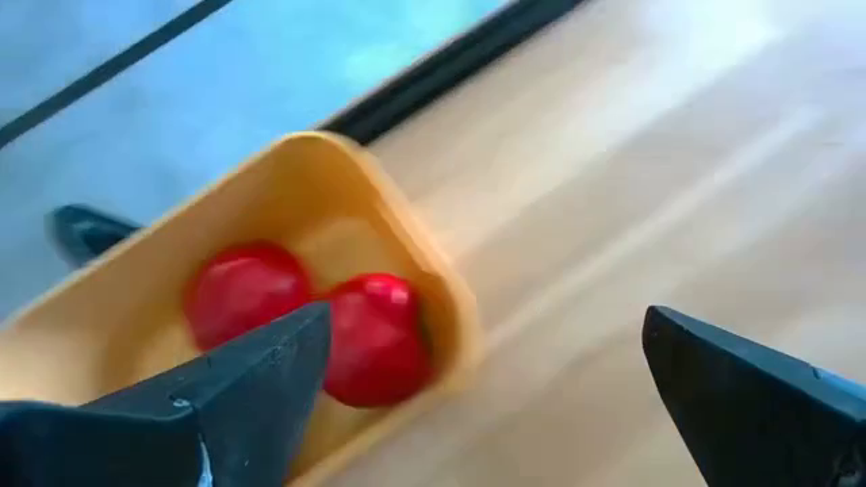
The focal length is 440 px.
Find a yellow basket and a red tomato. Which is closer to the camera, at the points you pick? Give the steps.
Yellow basket: at (311, 198), depth: about 24.3 cm
Red tomato: at (251, 284), depth: about 21.9 cm
Comparison: 21.9 < 24.3
Answer: red tomato
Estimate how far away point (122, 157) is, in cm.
123.5
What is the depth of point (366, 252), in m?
0.26
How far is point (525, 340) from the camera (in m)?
0.25
